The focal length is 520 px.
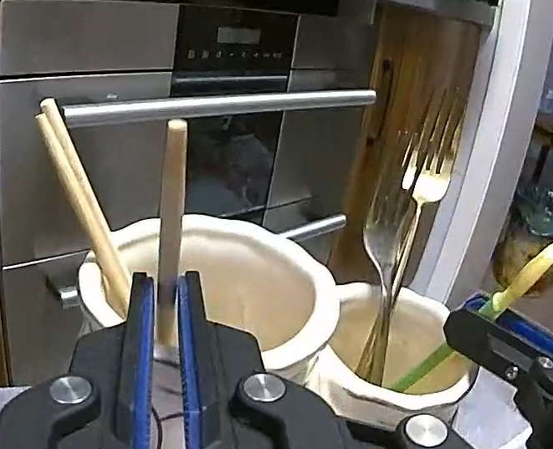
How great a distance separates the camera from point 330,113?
77.5cm

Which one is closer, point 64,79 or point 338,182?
point 64,79

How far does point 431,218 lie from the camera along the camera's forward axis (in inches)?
49.57

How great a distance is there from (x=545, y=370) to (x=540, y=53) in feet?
3.905

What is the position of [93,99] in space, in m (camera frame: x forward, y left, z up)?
(0.488, 0.184, 0.127)

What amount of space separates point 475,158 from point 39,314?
3.238 ft

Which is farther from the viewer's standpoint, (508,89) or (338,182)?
(508,89)

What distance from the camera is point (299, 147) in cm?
75.8

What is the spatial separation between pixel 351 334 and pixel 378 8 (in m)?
0.675

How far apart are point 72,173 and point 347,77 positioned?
0.684 m

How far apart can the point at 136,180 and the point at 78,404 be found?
0.525 meters

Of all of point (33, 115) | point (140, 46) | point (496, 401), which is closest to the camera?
point (496, 401)

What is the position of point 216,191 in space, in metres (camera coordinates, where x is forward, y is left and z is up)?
(0.677, 0.079, 0.044)

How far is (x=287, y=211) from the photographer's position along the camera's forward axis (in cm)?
80.4

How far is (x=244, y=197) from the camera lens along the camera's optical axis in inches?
28.43

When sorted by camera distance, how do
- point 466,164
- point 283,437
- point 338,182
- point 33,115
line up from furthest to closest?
point 466,164
point 338,182
point 33,115
point 283,437

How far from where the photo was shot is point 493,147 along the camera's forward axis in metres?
1.113

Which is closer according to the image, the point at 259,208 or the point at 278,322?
the point at 278,322

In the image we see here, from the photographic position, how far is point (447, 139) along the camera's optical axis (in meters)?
0.258

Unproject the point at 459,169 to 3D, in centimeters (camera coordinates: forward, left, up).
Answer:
(118.4, -44.5, 12.0)

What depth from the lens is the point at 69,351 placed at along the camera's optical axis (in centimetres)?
62.8

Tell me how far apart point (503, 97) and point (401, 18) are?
0.399 metres

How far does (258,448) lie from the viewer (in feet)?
0.257
